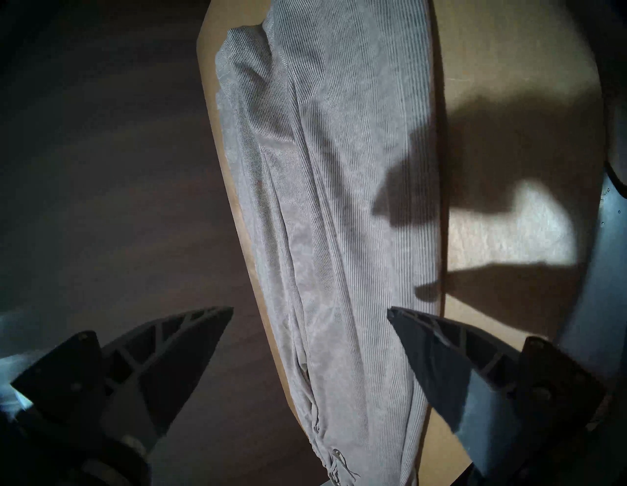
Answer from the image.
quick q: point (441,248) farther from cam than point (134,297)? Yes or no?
no
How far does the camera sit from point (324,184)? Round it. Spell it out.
sixteen centimetres
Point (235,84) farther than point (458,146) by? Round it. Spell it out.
thirteen centimetres
